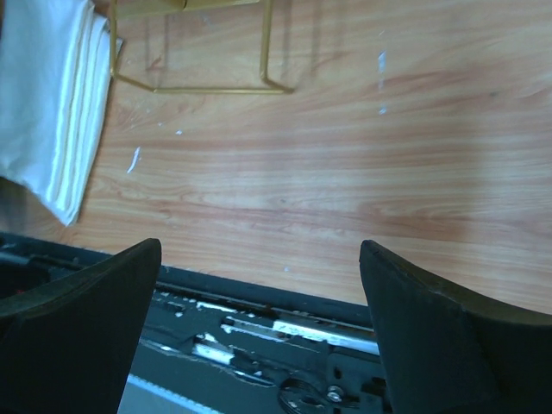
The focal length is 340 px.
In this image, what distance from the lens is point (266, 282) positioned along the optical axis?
0.30 meters

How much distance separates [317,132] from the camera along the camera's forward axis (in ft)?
0.84

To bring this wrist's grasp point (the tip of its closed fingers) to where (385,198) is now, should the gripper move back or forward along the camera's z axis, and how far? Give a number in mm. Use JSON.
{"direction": "forward", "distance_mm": 90}

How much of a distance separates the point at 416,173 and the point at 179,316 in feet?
0.90

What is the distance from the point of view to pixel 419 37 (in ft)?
0.70

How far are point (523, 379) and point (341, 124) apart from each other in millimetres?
210

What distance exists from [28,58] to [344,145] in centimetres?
40.2

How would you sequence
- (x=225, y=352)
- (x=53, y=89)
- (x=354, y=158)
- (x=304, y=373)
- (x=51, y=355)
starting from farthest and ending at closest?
(x=53, y=89) > (x=225, y=352) > (x=304, y=373) > (x=354, y=158) > (x=51, y=355)

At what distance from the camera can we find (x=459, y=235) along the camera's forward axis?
8.68 inches

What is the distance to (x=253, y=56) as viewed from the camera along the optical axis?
0.895ft

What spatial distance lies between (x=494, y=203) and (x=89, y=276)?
0.22 m

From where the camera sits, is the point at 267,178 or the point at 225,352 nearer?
the point at 267,178

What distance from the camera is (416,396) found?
93 mm

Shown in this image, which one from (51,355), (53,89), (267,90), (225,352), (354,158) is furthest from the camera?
(53,89)

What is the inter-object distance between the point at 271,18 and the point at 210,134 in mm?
107

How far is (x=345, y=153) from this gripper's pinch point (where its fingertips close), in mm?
130

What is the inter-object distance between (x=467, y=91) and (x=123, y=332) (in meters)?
0.23

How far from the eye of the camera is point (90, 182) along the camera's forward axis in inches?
15.56

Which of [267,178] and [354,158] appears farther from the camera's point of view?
[267,178]

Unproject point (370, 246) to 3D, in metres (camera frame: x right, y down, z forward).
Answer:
(0.040, 0.017, 0.139)

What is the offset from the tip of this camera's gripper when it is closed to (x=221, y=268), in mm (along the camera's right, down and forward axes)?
(-43, 41, 171)

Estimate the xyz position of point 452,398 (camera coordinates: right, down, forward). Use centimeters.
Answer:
(4.1, 4.4, 7.6)

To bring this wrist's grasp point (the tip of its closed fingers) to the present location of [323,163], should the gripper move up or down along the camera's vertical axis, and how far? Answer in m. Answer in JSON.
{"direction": "up", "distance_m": 0.051}

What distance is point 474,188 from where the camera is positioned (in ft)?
0.70

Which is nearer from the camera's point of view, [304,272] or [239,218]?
[304,272]

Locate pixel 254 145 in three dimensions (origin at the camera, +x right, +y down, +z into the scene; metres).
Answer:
(-0.016, -0.050, 0.283)

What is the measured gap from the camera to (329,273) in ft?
0.88
